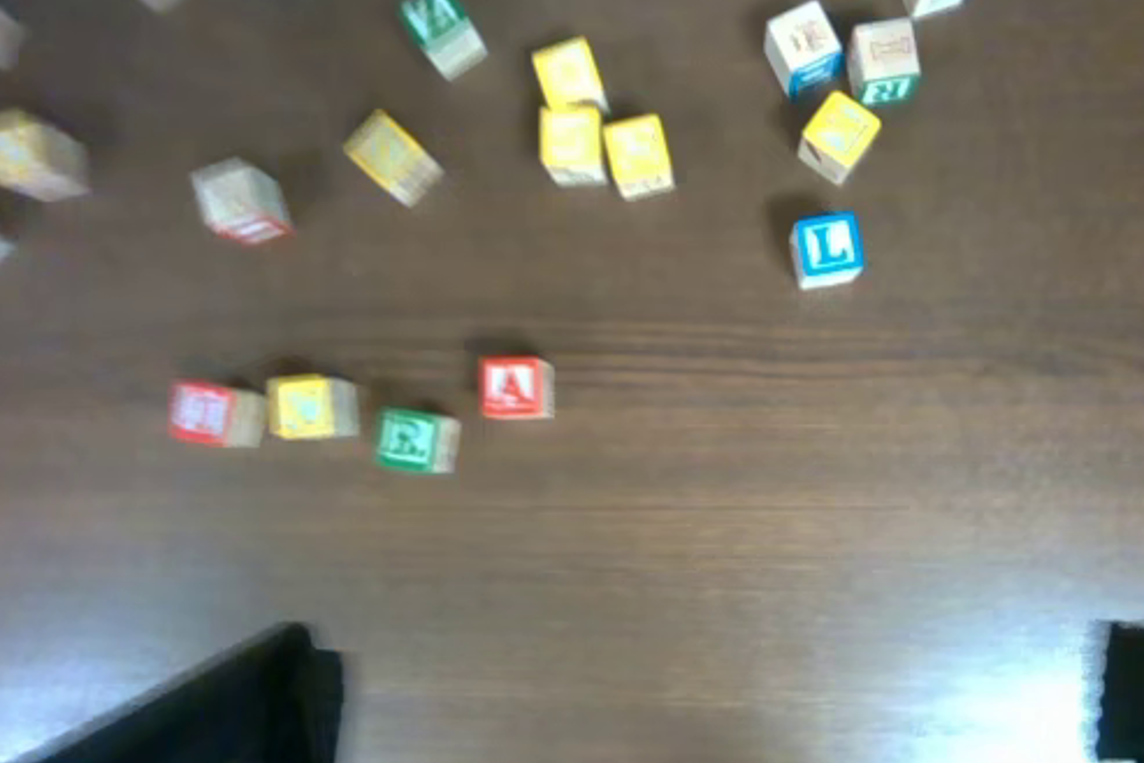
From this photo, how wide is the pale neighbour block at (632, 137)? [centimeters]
About 3.0 cm.
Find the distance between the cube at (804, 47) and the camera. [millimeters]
About 400 mm.
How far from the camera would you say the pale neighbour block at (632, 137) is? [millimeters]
About 400 mm.
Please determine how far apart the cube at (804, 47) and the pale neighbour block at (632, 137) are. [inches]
About 4.1 in.
